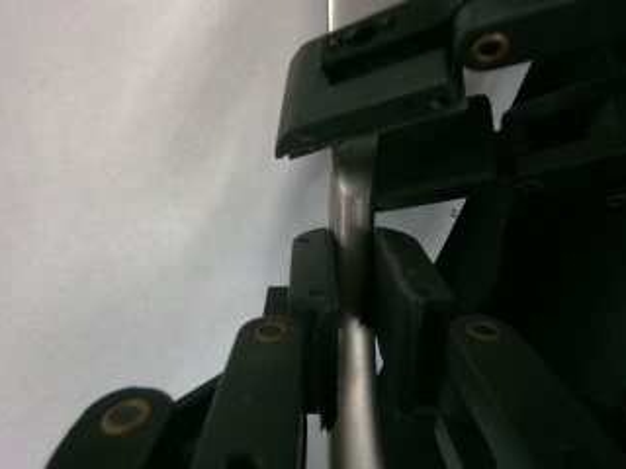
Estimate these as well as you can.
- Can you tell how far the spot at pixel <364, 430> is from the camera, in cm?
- 9.0 centimetres
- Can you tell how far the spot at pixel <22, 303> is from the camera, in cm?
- 12.2 centimetres
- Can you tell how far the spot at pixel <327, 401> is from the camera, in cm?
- 7.8 centimetres
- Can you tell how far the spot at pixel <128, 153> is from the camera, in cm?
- 12.7 centimetres
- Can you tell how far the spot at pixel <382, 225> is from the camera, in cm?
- 14.4 centimetres
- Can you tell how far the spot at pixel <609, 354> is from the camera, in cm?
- 17.0 centimetres
